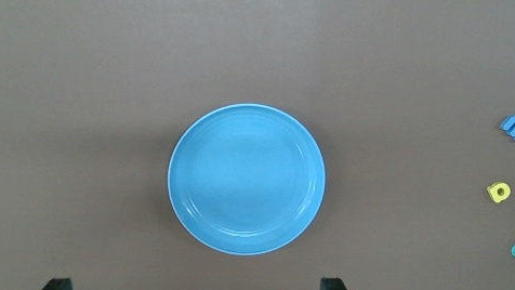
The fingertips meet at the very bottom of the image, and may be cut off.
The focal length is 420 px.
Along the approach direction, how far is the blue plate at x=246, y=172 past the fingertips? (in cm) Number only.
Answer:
37.4
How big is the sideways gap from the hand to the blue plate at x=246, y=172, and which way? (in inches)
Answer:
right 1.5
